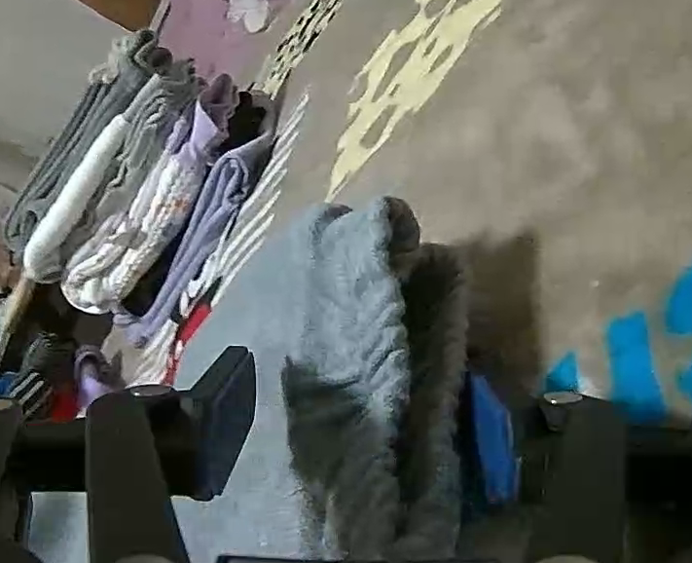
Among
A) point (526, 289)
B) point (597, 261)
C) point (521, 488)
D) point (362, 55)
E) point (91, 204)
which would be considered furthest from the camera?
point (91, 204)

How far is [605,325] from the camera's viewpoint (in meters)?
0.137

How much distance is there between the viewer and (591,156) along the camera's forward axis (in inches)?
6.62

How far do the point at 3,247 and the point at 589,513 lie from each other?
2.252 metres

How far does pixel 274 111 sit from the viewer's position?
2.251ft

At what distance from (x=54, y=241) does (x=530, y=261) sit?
1.933ft

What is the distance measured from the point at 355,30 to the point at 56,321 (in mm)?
1273

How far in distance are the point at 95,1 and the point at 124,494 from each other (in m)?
2.159

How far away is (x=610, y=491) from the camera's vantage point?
0.241ft

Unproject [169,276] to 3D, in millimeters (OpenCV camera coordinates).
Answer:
(-166, -3, 673)

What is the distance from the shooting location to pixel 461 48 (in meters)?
0.301

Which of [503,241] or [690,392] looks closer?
[690,392]

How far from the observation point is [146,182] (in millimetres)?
637

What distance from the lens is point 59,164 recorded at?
0.655 m

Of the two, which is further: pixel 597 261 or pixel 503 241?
pixel 503 241

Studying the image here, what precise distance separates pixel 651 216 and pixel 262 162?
48.8 centimetres

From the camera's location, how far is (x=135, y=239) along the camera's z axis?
2.175ft

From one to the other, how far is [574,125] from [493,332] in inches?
2.34

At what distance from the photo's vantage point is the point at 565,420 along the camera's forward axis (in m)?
0.093

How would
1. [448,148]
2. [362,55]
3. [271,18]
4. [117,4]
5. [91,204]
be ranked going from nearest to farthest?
1. [448,148]
2. [362,55]
3. [91,204]
4. [271,18]
5. [117,4]

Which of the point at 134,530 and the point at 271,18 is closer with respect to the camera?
the point at 134,530

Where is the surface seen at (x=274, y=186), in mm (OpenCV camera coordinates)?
(-49, -65, 497)

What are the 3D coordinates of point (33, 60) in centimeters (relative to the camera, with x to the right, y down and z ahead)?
(-101.9, -69.0, 211.2)
